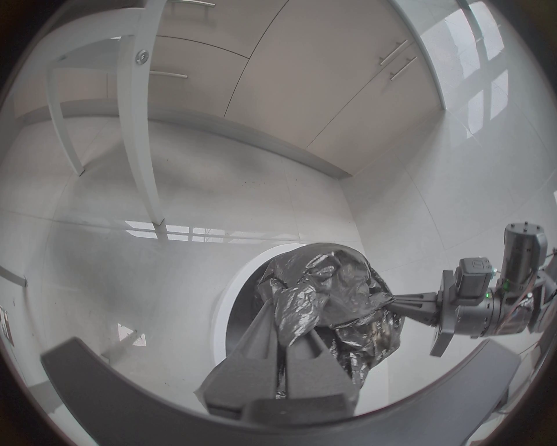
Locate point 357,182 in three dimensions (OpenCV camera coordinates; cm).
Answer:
(48.5, -25.2, 84.5)

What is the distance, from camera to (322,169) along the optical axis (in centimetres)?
87.2

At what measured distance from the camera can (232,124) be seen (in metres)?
0.538

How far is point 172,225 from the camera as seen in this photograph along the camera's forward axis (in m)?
0.342

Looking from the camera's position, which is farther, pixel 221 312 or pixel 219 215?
pixel 219 215

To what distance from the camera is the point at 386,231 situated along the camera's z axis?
2.225 feet

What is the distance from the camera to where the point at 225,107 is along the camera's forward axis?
1.392 ft

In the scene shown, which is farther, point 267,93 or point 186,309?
point 267,93

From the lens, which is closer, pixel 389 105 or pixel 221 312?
pixel 221 312

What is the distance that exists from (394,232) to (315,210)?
1.407 feet

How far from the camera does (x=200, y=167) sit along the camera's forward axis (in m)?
0.458

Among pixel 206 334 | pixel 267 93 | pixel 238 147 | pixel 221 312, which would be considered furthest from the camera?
pixel 238 147

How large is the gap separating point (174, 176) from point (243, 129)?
34.8 centimetres

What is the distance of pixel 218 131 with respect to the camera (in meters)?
0.554

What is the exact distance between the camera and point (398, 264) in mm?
603

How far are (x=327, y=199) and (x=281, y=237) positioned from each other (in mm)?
416

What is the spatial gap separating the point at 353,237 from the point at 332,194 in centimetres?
27.2

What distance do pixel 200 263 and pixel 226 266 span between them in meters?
0.070

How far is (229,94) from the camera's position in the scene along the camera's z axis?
385 mm

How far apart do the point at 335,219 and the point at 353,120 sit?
47.3cm

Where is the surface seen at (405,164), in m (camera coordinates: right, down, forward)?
(0.648, -0.299, 0.596)

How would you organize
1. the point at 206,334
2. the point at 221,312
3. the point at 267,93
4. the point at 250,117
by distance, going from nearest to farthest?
the point at 221,312, the point at 206,334, the point at 267,93, the point at 250,117

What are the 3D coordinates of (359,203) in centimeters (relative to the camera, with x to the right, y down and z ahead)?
(48.3, -11.9, 82.6)
